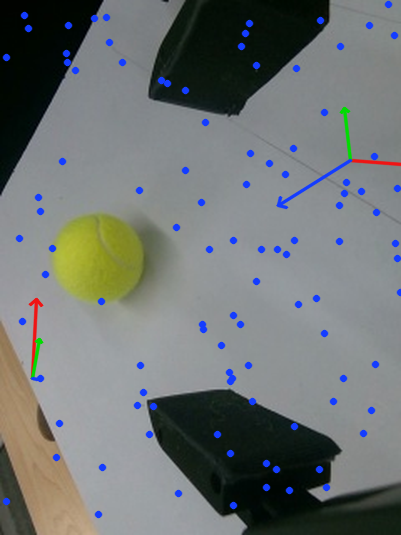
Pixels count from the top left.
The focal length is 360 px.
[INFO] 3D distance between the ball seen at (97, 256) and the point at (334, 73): 19.1 cm
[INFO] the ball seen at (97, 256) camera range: 24.3 cm
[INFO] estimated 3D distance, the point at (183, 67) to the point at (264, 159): 16.6 cm
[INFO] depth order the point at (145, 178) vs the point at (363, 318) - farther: The point at (145, 178)
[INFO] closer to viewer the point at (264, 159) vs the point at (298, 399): The point at (298, 399)
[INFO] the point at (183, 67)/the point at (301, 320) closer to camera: The point at (183, 67)
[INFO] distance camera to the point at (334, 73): 22.7 cm
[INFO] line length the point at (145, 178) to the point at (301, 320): 17.7 cm
